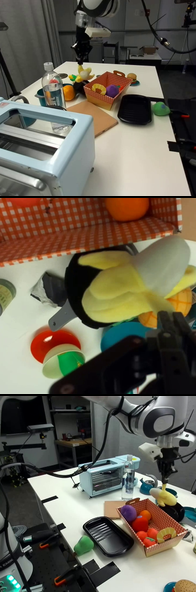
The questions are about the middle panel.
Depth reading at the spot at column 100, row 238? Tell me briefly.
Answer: About 25.7 centimeters.
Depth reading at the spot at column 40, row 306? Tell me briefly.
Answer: About 41.2 centimeters.
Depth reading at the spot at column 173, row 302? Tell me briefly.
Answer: About 31.2 centimeters.
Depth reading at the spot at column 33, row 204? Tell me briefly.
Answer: About 30.2 centimeters.
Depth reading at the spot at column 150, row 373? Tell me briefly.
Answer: About 12.2 centimeters.
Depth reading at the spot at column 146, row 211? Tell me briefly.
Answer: About 27.5 centimeters.
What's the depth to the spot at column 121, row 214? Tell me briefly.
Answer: Depth: 27.4 centimeters.
